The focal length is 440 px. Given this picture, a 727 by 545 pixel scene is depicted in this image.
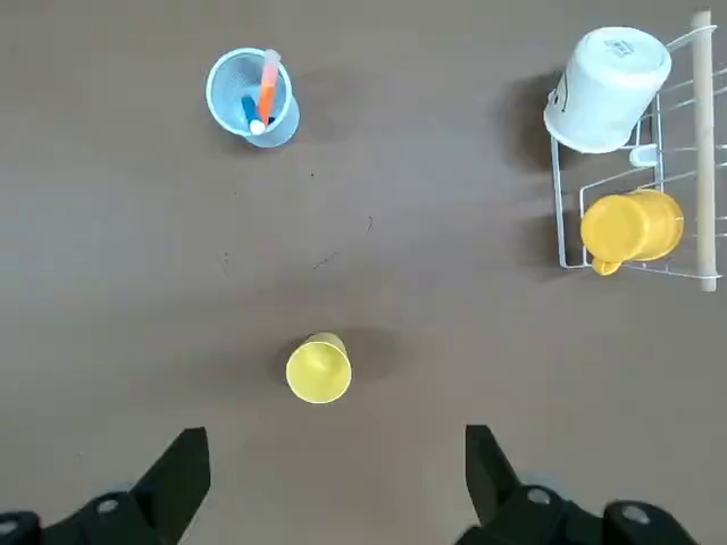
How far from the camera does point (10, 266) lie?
0.583 m

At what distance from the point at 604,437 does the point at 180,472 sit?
2.128 feet

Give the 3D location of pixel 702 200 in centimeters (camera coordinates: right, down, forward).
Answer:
(31.2, -6.9, 40.3)

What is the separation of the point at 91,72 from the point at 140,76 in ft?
0.202

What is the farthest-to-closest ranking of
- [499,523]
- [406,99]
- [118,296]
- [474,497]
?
[118,296] → [406,99] → [474,497] → [499,523]

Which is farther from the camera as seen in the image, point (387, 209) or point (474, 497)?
point (387, 209)

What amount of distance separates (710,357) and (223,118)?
0.692 m

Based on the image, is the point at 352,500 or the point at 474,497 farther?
the point at 352,500

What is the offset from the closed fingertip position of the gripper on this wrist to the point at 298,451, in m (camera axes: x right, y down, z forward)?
(-0.085, 0.194, 0.462)

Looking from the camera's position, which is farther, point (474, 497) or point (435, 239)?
point (435, 239)

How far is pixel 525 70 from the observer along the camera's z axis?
0.545 meters

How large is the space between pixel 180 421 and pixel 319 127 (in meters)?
0.445

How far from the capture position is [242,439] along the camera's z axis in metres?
0.616

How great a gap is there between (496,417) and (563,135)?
1.230 feet

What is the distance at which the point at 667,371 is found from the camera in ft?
1.956

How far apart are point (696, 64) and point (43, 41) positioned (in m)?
0.721

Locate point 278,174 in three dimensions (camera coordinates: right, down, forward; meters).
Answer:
(-0.111, -0.129, 0.565)

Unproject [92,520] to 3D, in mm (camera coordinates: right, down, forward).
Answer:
(-57, 51, 91)

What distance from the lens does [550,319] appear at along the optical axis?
58.8 cm

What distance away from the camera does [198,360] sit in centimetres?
60.0

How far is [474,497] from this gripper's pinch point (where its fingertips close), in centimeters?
5.1

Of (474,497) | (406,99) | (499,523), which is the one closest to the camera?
(499,523)

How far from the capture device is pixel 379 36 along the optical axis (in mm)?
542

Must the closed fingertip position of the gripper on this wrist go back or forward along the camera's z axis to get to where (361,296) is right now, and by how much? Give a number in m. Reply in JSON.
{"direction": "forward", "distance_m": 0.431}

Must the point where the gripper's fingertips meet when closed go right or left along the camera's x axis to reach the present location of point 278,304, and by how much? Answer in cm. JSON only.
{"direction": "left", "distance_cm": 10.7}

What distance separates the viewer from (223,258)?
58.1 cm

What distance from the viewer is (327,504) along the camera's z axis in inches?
24.71
